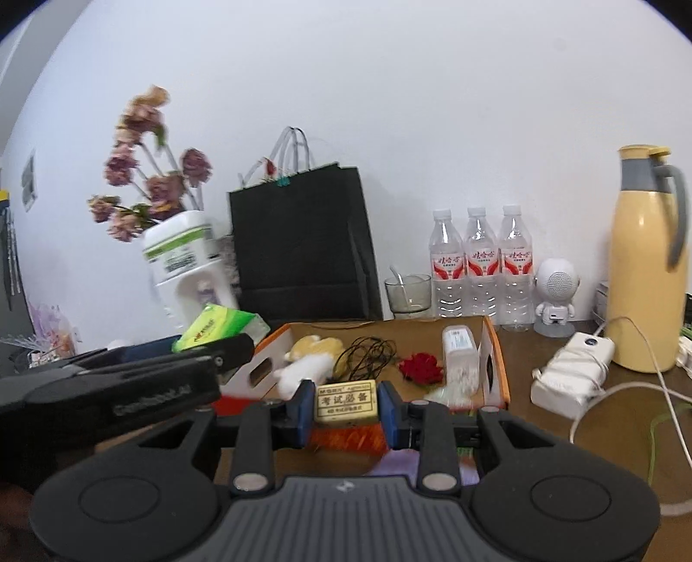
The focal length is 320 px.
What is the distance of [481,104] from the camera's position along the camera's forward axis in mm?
450

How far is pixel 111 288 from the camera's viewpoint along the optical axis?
3.217ft

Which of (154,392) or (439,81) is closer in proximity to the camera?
(154,392)

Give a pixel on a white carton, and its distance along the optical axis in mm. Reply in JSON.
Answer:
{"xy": [461, 355], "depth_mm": 367}

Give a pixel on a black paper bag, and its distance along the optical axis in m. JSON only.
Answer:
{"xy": [303, 250], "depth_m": 0.548}

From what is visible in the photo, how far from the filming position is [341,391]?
0.128 m

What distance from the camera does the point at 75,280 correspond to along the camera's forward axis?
3.591 feet

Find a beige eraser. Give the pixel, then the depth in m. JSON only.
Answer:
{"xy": [346, 402], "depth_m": 0.123}

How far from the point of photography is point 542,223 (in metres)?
0.490

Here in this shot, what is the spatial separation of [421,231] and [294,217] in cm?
23.3

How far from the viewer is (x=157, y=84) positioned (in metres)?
0.630

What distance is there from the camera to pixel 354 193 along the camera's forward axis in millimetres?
538

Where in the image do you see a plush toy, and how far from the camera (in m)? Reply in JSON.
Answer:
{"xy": [307, 359], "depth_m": 0.445}

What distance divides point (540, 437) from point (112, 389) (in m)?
0.138

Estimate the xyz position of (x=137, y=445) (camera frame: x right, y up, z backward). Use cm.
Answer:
(-5.1, -3.3, -6.1)

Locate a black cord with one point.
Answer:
(368, 355)

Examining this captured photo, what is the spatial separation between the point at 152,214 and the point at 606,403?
0.780 metres

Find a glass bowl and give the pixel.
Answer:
(409,291)

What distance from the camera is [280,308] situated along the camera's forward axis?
23.58 inches

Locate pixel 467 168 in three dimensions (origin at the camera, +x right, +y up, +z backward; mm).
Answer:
(214, 253, -505)

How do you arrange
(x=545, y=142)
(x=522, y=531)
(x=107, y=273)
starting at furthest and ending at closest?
(x=107, y=273) > (x=545, y=142) > (x=522, y=531)

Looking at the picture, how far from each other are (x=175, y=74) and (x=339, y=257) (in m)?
0.722

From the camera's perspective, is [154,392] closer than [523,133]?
Yes
